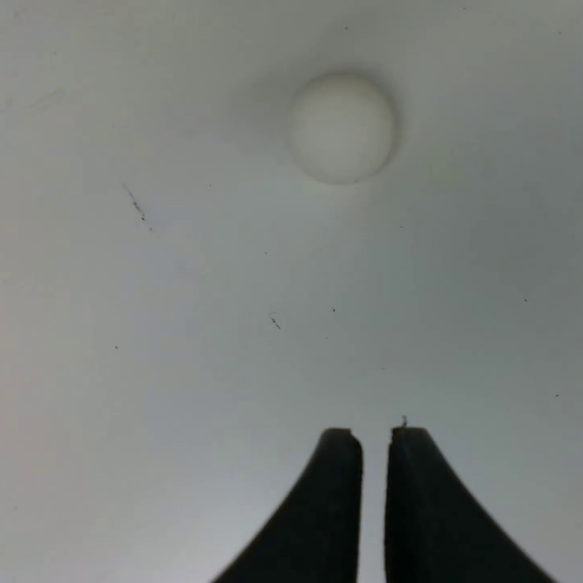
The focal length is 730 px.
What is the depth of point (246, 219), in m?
0.287
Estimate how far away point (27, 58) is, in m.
0.296
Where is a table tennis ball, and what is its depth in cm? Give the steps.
Location: (342, 116)
Edges: (342, 74), (342, 184)
Size in the image = 184 − 74 = 110 px
Actual size ≈ 4.5 cm
Distance = focal length × actual size / size in the image = 730 × 4.5 / 110 = 29.9 cm
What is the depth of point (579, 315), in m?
0.284
